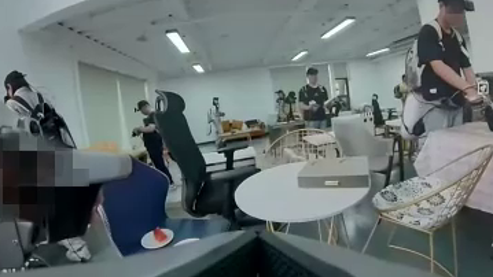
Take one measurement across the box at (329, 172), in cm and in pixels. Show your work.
Real span ≈ 23.6 cm
Edges: (300, 172), (370, 172)
Apparent span = 370 - 300 = 70 px
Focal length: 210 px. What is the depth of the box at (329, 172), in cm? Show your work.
Depth = focal length * real span / apparent span = 210 * 23.6 / 70 = 70.8 cm
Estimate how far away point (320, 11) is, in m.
3.578
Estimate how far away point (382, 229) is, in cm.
130.8
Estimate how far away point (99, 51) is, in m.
3.323
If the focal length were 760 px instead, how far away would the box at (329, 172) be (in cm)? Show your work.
Depth = focal length * real span / apparent span = 760 * 23.6 / 70 = 256.2 cm
